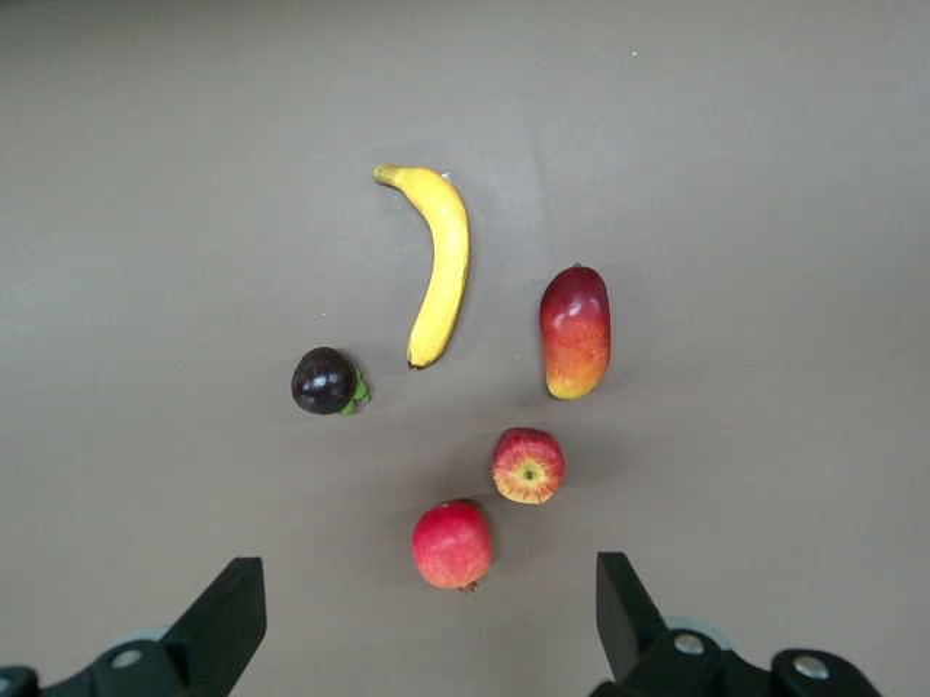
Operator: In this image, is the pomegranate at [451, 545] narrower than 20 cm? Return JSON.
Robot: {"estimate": true}
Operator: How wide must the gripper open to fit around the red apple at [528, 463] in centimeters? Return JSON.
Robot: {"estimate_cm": 6.5}
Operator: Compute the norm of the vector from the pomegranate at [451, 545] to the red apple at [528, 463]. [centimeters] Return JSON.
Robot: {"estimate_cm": 10.4}
